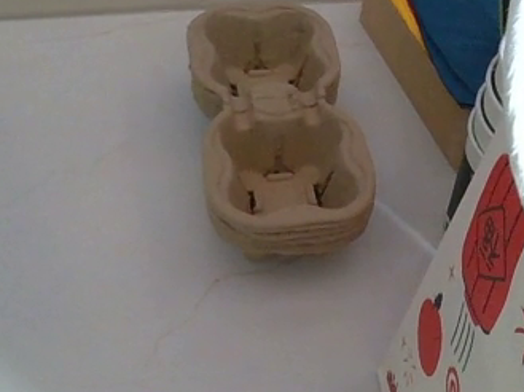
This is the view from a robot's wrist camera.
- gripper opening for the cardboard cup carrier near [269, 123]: 9.9 cm.
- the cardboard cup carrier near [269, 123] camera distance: 41.4 cm.
